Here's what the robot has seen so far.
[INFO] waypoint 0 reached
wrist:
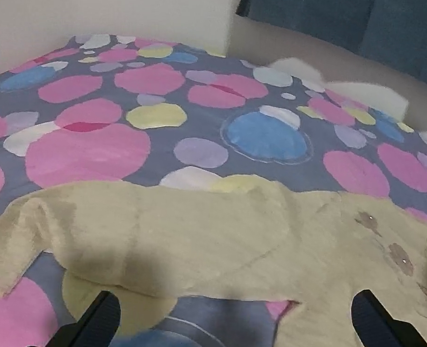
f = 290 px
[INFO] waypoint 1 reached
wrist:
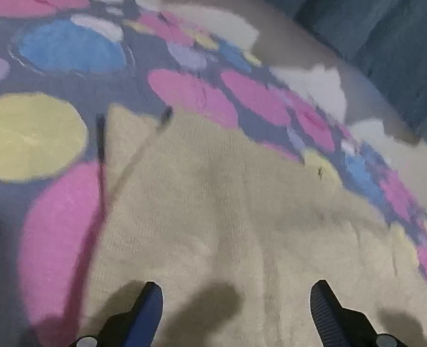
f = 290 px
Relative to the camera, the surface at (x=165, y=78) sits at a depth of 0.343 m.
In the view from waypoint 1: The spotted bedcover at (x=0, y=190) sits 0.123 m from the camera.
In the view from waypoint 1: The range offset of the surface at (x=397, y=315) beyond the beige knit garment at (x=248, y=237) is 0.042 m.
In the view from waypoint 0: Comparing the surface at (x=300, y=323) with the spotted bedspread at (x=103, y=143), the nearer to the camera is the surface at (x=300, y=323).
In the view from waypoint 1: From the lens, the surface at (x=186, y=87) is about 0.358 m away.
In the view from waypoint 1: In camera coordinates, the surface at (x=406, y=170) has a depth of 1.206 m.
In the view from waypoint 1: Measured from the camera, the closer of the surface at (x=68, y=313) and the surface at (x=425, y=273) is the surface at (x=68, y=313).
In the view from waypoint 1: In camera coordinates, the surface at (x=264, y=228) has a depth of 0.206 m.
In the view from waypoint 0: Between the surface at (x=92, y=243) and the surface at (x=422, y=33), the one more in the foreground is the surface at (x=92, y=243).
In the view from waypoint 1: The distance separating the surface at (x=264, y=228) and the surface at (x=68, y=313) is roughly 0.147 m.
